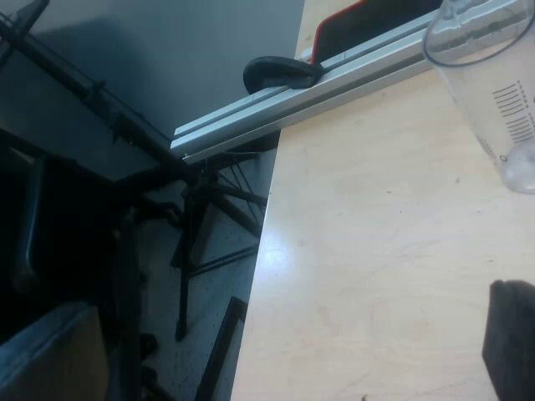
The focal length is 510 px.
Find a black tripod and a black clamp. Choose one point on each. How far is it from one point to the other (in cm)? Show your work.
Black tripod: pixel (185, 251), depth: about 170.4 cm
Black clamp: pixel (277, 73), depth: about 45.3 cm
Offset in the image plane: about 39.1 cm
Depth offset = 170.4 - 45.3 = 125.1 cm
Distance = sqrt(offset in the image plane^2 + depth offset^2) = sqrt(39.1^2 + 125.1^2) = 131.1 cm
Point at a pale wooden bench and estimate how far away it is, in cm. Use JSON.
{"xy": [377, 276], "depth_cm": 32.8}
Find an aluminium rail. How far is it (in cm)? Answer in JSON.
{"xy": [334, 83], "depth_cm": 43.0}
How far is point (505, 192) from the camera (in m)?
0.307
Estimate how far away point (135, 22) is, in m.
1.331
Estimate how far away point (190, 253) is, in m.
1.747
